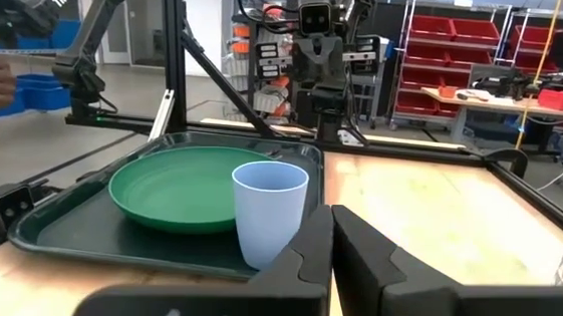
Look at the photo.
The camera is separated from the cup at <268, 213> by 31cm.
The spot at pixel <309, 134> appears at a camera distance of 78cm.
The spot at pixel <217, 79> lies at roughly 70cm from the camera.
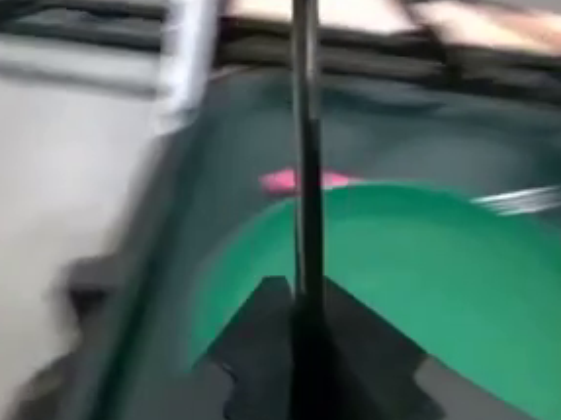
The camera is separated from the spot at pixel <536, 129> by 53cm.
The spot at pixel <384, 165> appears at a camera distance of 50cm.
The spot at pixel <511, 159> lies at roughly 51cm from the camera.
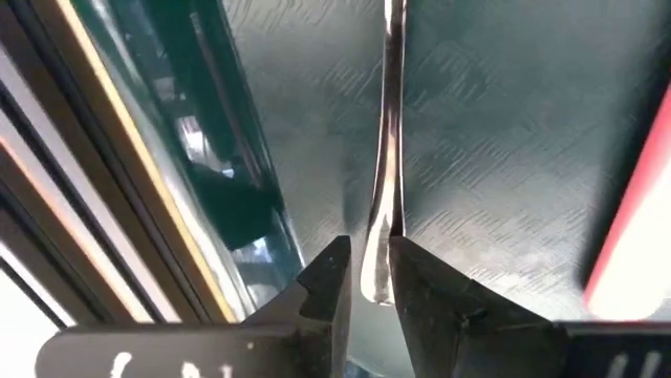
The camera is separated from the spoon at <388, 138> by 9cm.
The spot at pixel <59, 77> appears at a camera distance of 9cm.
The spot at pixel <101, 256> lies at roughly 13cm from the camera.
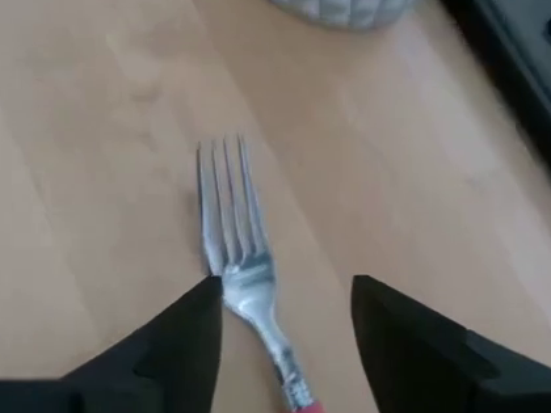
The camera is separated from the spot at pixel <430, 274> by 20cm.
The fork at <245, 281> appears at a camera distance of 16cm.
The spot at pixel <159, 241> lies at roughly 15cm from the camera.
